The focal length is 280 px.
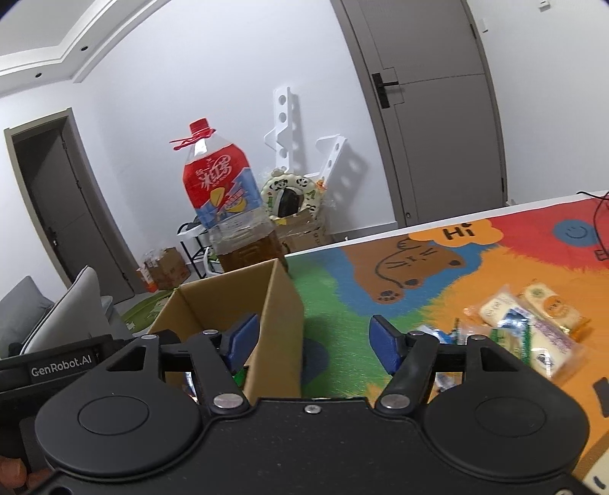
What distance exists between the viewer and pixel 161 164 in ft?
6.519

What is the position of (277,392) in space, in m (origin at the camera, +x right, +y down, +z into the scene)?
(-0.027, 0.109, 0.199)

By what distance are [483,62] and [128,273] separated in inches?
135.10

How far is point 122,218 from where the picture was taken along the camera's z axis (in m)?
2.284

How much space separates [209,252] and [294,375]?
1.737 meters

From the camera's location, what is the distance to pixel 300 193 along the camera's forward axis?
1611mm

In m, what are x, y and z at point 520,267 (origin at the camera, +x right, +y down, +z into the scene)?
(0.278, 0.023, 0.305)

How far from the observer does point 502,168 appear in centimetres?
156.9

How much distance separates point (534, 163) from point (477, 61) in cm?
74.6

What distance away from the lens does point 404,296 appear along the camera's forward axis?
34.8cm

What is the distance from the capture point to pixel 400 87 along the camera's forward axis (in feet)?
4.840

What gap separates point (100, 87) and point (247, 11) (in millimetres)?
1494

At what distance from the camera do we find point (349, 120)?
1.641 m

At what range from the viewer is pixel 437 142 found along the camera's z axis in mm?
1602

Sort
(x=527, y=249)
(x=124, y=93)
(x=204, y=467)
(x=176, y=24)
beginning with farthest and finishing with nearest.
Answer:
(x=124, y=93) > (x=176, y=24) > (x=527, y=249) > (x=204, y=467)

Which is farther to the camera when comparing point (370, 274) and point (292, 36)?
point (292, 36)

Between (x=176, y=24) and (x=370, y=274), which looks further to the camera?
(x=176, y=24)
